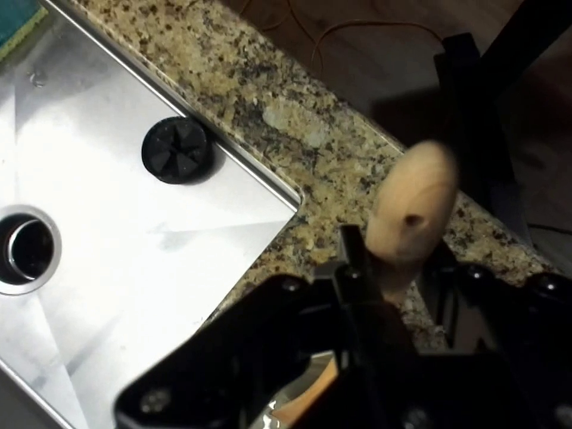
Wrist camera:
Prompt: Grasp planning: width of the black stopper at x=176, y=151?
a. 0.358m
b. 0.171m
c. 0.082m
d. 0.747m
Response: c

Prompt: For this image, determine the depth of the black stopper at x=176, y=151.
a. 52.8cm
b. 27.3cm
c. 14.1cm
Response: a

